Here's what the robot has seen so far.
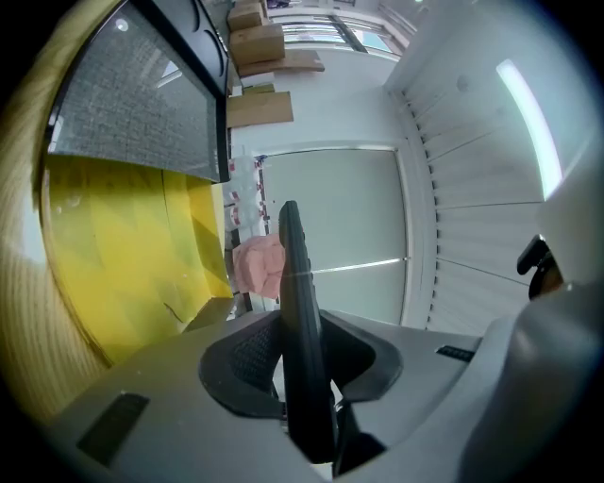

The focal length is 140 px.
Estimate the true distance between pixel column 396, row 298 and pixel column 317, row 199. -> 6.4 ft
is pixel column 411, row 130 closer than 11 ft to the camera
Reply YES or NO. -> YES
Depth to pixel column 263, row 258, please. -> 4.8 ft
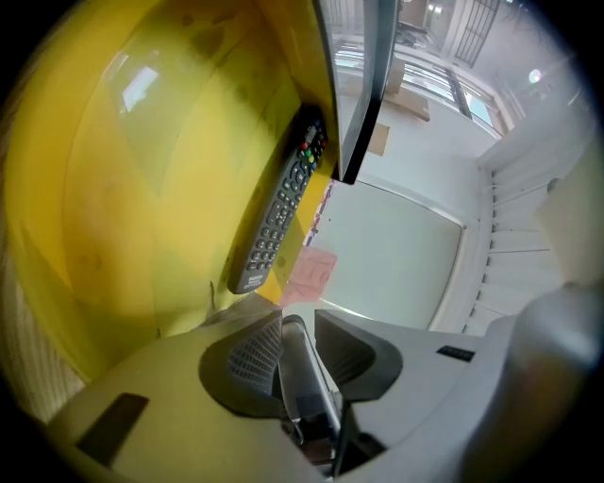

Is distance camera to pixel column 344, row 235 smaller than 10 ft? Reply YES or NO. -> YES
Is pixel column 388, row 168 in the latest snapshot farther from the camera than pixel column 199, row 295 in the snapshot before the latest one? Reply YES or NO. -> YES
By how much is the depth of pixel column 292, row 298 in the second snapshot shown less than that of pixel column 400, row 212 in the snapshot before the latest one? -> 1.5 ft
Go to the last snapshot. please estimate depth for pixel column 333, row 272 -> 5.7 ft
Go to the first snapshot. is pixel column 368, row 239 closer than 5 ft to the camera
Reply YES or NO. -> NO
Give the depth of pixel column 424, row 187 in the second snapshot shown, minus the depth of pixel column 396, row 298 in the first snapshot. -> -1.7 ft
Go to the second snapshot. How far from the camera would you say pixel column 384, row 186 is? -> 5.4 ft
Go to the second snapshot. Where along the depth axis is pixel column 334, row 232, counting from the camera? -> 5.9 ft
